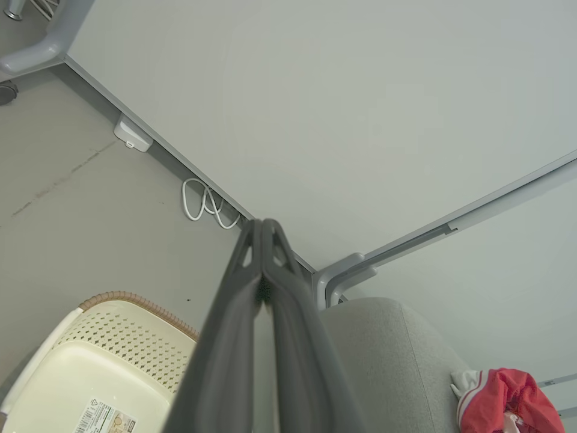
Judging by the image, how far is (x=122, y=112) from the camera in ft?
2.240

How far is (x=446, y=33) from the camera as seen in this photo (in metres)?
0.559

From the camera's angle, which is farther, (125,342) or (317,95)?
(317,95)

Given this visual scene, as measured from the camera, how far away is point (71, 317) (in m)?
0.303

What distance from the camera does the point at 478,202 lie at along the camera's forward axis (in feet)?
2.617

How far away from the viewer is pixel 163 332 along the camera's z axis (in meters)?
0.423

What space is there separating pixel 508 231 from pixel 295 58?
746 mm

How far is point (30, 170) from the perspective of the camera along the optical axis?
1.646 ft

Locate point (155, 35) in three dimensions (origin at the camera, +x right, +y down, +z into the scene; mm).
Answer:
(-278, -380, 579)

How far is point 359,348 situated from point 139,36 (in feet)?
2.634

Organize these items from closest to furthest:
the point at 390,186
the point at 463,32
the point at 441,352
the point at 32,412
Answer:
the point at 32,412 → the point at 463,32 → the point at 441,352 → the point at 390,186

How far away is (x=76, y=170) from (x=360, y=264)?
82.2 centimetres

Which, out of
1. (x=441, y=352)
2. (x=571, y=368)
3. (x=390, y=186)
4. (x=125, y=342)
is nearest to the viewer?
(x=125, y=342)

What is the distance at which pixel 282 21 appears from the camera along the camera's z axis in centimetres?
55.7

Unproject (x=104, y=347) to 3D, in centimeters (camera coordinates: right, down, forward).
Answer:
(-28.7, 20.5, 43.8)

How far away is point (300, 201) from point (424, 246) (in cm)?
40.0

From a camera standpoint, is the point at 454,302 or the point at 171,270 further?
the point at 454,302

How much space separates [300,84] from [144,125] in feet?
1.309

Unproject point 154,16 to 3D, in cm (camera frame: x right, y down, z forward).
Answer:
(-27.2, -40.7, 55.6)

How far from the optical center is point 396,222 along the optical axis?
854 millimetres

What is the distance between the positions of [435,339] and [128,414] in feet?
2.015

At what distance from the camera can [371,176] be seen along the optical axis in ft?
2.507

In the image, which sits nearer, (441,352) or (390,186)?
(441,352)
